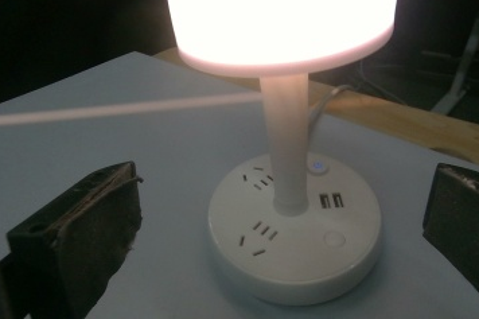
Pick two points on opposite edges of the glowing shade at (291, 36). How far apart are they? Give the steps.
Real span: about 8.1 cm
Endpoints: (176, 36), (389, 36)
Apparent span = 389 - 176 = 213 px
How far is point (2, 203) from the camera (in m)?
0.272
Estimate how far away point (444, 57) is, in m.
1.708
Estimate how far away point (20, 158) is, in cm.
32.6
